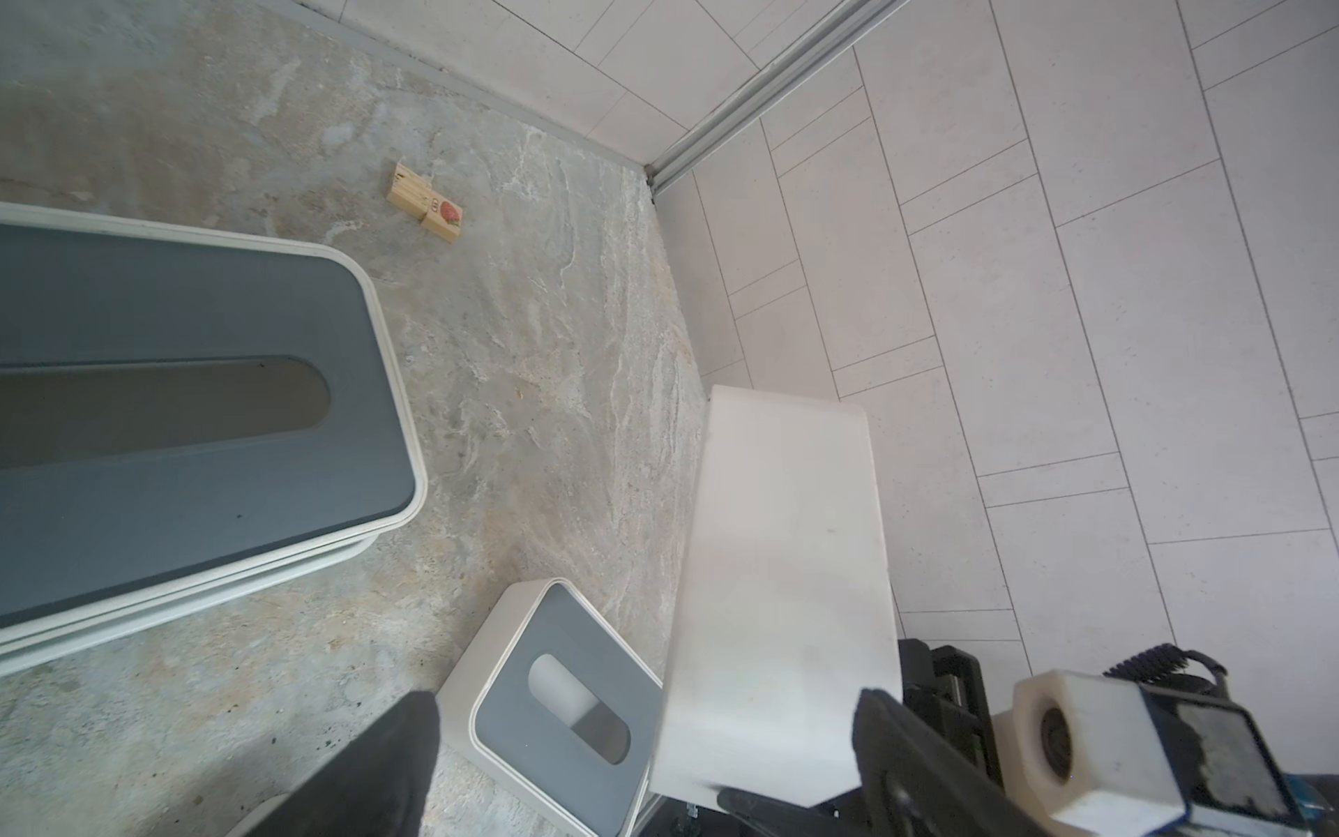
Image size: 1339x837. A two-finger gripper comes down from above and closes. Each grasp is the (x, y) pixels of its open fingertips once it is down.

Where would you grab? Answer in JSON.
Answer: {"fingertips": [[376, 165], [467, 234]]}

